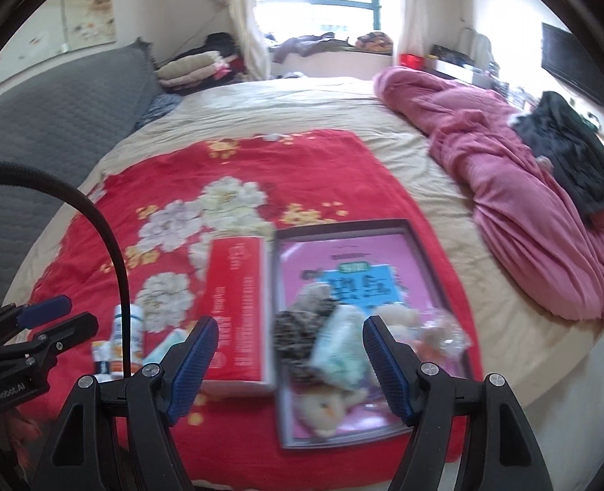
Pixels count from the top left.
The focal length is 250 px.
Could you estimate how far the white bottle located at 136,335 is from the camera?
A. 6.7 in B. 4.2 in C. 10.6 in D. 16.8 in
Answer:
C.
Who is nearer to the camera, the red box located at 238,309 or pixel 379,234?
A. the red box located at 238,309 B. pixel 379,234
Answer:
A.
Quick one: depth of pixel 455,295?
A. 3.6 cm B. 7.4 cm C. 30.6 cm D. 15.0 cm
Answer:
C.
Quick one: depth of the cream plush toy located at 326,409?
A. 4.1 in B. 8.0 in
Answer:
B.
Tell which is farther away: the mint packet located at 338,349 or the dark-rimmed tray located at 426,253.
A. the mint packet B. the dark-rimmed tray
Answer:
B.
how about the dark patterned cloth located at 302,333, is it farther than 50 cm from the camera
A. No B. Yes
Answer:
A.
